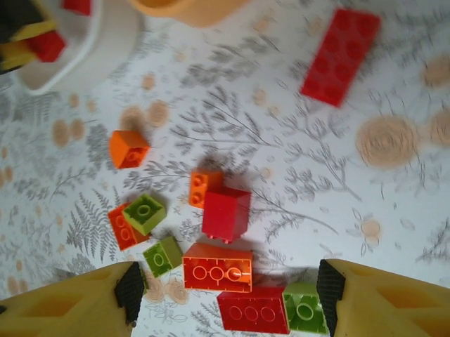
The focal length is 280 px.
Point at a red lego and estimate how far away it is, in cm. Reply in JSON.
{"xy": [352, 31], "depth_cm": 18.6}
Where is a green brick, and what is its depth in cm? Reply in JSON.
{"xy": [144, 213], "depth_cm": 30.0}
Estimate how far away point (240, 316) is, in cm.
24.6
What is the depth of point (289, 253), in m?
0.241
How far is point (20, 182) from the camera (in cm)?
46.1
